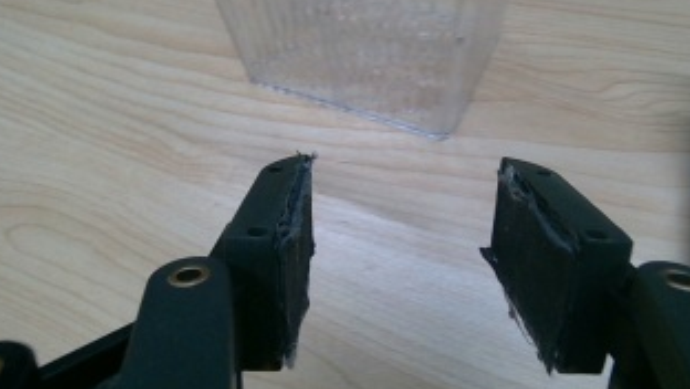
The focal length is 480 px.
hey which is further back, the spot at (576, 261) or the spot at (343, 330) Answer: spot at (343, 330)
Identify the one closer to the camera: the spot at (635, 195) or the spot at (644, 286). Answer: spot at (644, 286)
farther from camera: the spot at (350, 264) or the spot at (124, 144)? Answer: spot at (124, 144)
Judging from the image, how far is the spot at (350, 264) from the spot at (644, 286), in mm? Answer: 111
